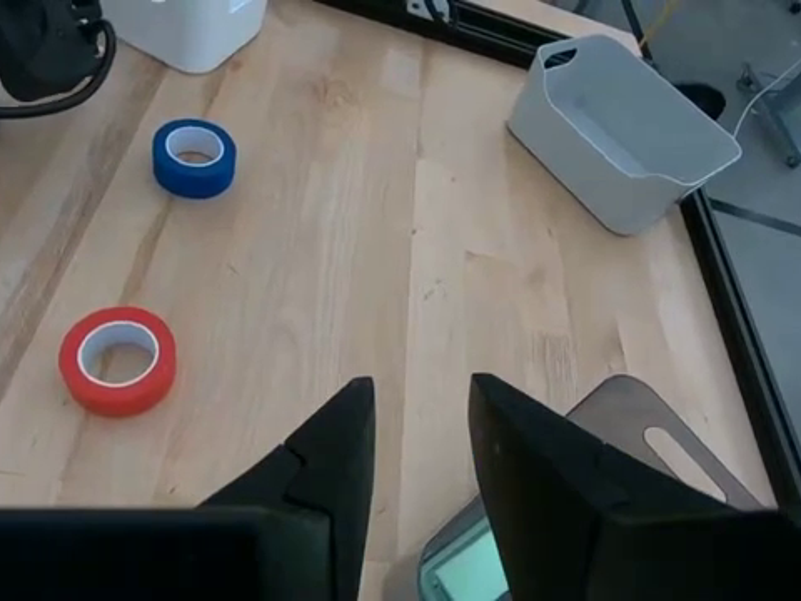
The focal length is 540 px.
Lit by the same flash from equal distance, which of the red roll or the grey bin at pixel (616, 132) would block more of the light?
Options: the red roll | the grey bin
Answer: the grey bin
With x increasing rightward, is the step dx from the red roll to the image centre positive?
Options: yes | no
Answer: yes
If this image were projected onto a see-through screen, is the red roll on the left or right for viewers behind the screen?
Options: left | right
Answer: right
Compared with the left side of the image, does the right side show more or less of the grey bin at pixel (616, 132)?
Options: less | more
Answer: more
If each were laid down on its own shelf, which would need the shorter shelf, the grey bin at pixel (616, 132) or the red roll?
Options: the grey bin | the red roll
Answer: the red roll
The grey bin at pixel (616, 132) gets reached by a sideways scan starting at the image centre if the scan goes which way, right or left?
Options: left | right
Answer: right
